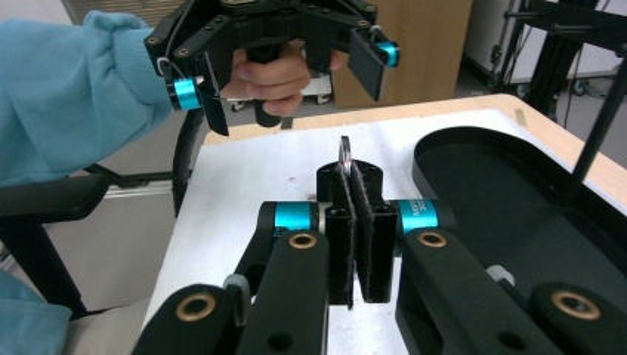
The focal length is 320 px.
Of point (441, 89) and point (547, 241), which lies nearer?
point (547, 241)

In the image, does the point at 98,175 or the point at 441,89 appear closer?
the point at 98,175

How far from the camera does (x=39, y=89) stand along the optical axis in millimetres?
287

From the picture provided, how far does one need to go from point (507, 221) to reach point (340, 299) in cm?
32.9

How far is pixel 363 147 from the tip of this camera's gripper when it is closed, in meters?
0.383

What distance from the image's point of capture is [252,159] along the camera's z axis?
1.602 ft

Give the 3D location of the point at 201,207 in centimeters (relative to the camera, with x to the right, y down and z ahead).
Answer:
(-14.2, 3.9, 40.9)

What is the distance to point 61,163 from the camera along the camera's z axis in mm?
324

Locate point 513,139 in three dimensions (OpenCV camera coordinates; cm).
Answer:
(26.2, -4.9, 41.8)

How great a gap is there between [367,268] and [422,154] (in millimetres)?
391

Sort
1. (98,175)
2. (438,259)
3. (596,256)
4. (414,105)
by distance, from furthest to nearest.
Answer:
(414,105)
(98,175)
(596,256)
(438,259)

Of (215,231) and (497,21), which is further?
(497,21)

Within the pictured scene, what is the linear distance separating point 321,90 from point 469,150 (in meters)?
1.847

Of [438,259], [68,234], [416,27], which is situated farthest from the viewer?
[416,27]

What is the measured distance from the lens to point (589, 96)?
1831 millimetres

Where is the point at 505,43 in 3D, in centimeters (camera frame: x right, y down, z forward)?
(107.7, -74.9, 179.3)

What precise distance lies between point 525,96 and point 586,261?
123.0cm

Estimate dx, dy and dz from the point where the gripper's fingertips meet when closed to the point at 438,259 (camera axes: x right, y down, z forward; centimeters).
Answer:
(1.6, 1.0, -4.9)

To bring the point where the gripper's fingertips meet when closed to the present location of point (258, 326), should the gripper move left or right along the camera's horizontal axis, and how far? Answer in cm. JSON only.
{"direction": "left", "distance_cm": 1.7}

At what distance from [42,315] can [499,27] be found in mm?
2255

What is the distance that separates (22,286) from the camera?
0.409 meters

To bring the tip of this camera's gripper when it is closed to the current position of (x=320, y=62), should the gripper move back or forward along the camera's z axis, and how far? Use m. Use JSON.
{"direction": "forward", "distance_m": 0.106}

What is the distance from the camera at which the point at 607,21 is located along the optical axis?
25.9 centimetres

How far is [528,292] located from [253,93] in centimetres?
29.0

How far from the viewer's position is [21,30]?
0.284m

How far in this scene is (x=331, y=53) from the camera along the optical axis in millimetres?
210

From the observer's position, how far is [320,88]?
87.19 inches
